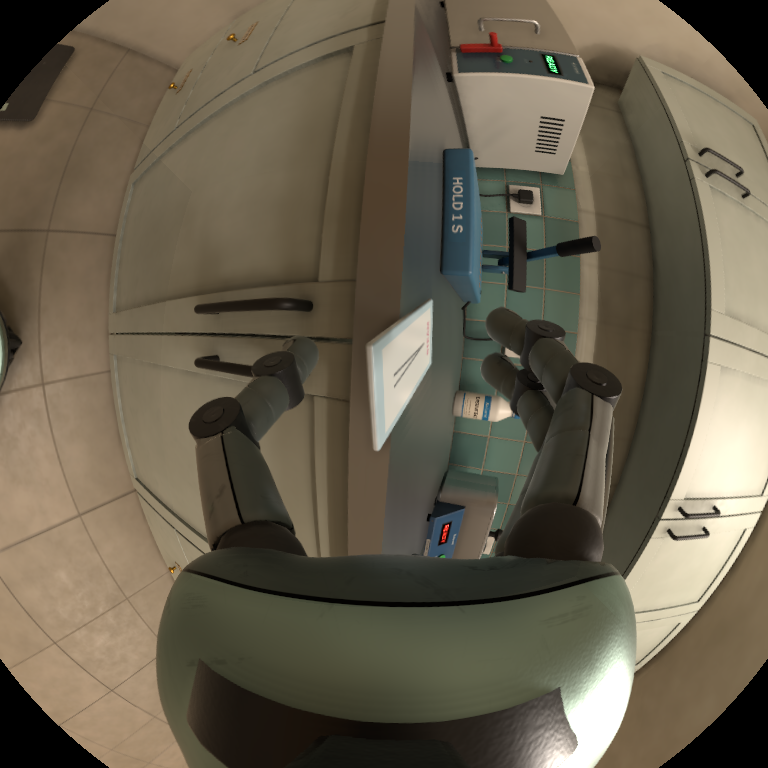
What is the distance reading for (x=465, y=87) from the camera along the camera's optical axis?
285mm

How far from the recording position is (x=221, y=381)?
1.053ft

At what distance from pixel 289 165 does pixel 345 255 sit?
5.97 inches

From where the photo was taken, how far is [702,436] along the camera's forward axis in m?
0.307

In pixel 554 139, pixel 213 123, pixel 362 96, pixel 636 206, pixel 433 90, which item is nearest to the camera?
pixel 362 96

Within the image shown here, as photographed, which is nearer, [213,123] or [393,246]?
[393,246]

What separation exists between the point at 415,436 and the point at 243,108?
539 millimetres

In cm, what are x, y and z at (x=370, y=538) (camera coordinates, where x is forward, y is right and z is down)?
(23.6, -1.2, 14.2)

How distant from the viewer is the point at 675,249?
1.175 ft

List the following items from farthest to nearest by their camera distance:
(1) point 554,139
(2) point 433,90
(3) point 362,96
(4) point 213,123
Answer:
(1) point 554,139
(4) point 213,123
(2) point 433,90
(3) point 362,96

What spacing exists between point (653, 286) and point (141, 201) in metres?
1.286

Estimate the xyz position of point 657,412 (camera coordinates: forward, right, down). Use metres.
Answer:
(0.466, 0.672, 0.070)

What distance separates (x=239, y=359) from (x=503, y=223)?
68.5 cm

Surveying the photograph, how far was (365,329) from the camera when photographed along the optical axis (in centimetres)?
20.3

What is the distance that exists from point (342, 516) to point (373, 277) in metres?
0.232

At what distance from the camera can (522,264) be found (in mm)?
433

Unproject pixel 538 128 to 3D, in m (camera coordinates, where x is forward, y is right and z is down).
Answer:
(0.347, 0.313, -0.517)

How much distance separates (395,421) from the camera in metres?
0.198

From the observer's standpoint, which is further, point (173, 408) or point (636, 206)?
point (636, 206)

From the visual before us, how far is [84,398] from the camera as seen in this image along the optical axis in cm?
47.9

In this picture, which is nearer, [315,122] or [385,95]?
[385,95]

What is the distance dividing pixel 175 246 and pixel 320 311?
0.328 meters

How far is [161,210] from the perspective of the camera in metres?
0.343
